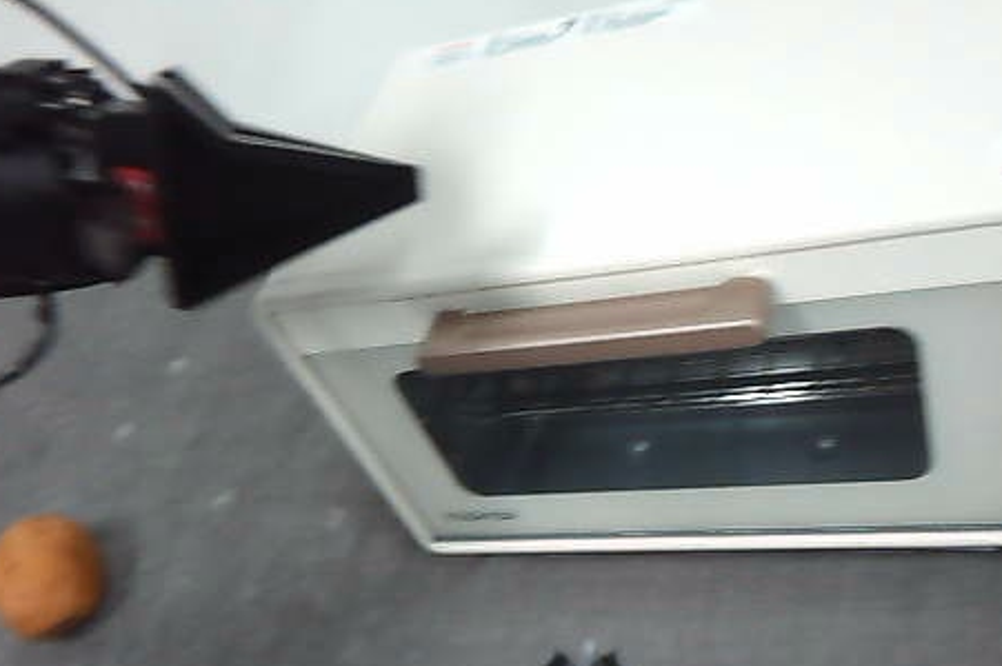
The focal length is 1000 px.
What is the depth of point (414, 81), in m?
0.511
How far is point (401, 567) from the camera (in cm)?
57.4
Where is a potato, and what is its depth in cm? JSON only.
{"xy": [47, 573], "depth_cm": 59.0}
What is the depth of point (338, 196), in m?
0.322
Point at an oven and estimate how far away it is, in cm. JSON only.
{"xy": [752, 285], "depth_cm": 35.2}
